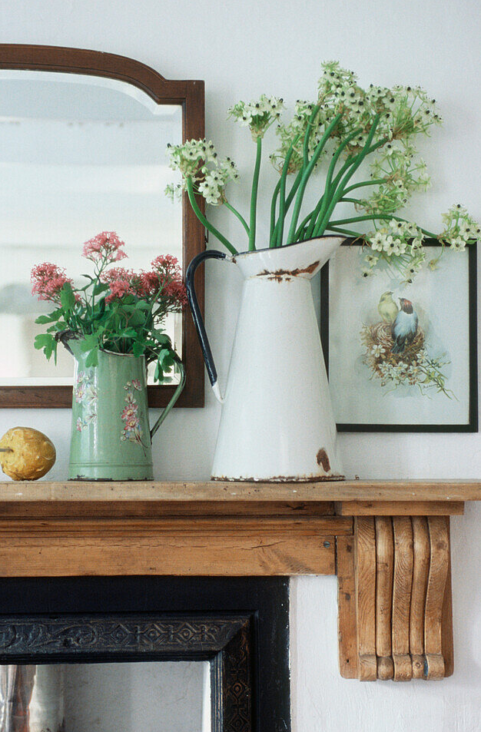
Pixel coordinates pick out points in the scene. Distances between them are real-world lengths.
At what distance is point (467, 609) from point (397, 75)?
107 cm

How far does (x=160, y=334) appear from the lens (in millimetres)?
1230

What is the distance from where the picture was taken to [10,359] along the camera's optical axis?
1.33 metres

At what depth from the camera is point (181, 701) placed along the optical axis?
144 cm

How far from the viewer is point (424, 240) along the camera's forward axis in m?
1.38

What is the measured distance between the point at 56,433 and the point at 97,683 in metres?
0.56

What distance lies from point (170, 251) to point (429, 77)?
0.64 m

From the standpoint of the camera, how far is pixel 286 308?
122 centimetres

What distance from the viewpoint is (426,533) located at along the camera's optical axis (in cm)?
121

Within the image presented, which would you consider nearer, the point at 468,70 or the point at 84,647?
the point at 84,647

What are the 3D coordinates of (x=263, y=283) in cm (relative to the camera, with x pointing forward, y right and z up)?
(123, 4, 15)

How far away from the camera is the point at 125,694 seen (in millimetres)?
1437

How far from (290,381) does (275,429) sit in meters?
0.09

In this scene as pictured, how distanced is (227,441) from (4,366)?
472 mm

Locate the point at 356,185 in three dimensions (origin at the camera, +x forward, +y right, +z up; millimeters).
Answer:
(1308, 218, 338)

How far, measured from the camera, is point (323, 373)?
1.24 meters

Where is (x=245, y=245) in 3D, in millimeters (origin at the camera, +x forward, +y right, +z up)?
(1387, 10, 241)

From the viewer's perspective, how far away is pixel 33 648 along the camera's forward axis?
1190mm

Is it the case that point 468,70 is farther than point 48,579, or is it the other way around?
point 468,70

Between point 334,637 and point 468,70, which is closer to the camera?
point 334,637

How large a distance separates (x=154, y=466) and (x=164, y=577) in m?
0.22
